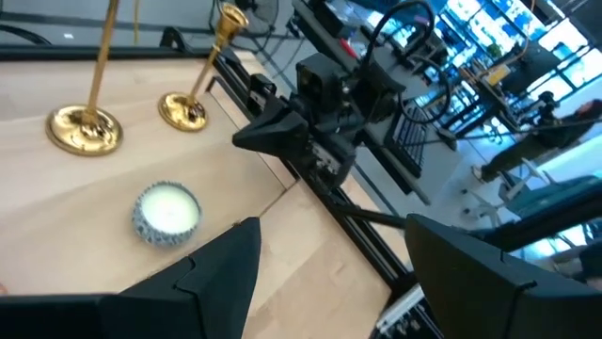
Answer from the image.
Please report the offset of the candle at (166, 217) from the fingertips as a signed x, y, z triple in inches along the camera axes x right, y down, z forward. -> -5.5, 0.9, 7.0
